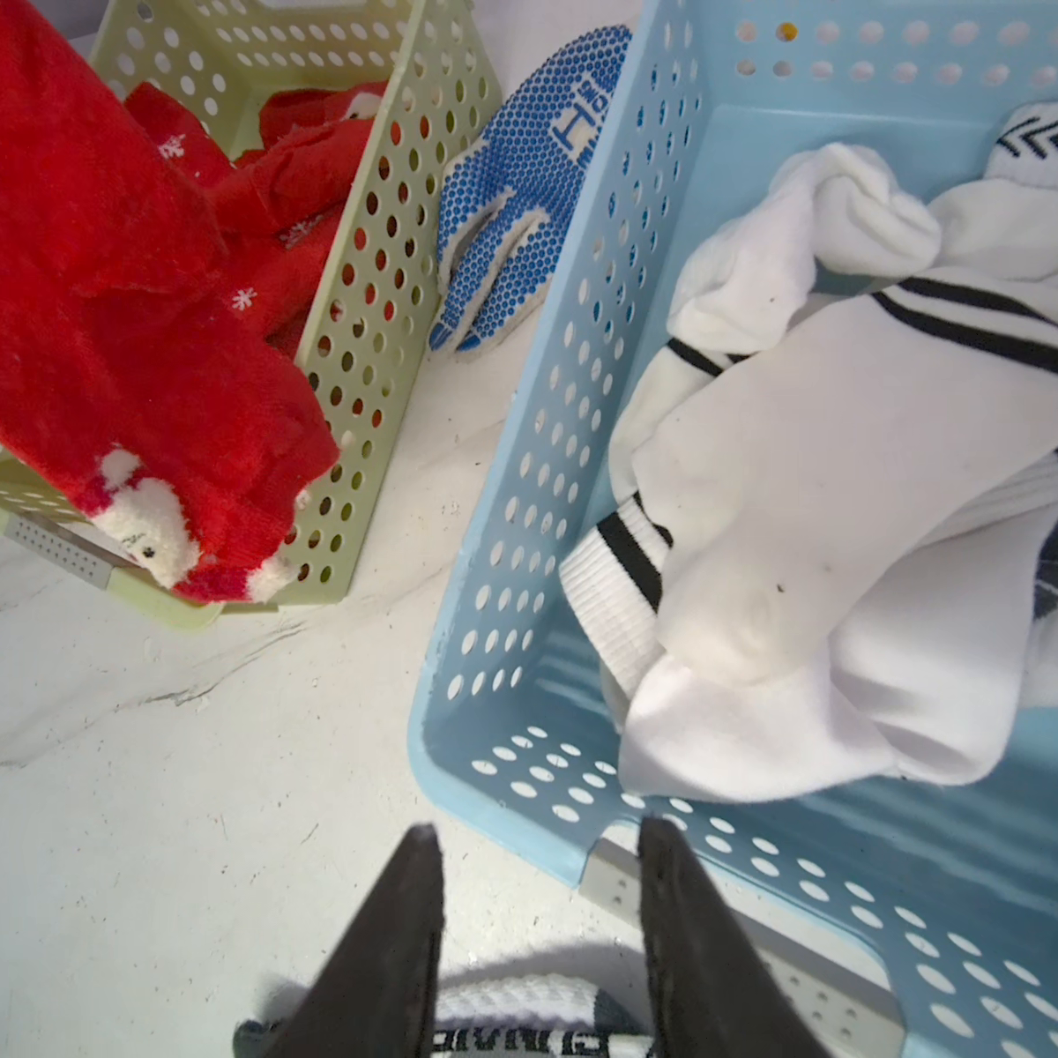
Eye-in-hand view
Question: Dragging the mouse pointer from the white sock at (812,465) to the blue dotted glove in this image, which way would it move, right or left?
[A] left
[B] right
Answer: A

Question: If a sideways scanning beam hits the blue dotted glove after the white sock at (812,465), is it travelling toward the right or left?
[A] left
[B] right
Answer: A

Question: If the blue dotted glove is ranked as less distant from the camera than the white sock at (812,465), is that ranking wrong or correct?
[A] wrong
[B] correct
Answer: A

Question: If the white sock at (812,465) were perfectly sharp in this shot, would any blur on the blue dotted glove come from it being behind the focus or in front of the focus?
[A] behind the focus
[B] in front of the focus
Answer: A

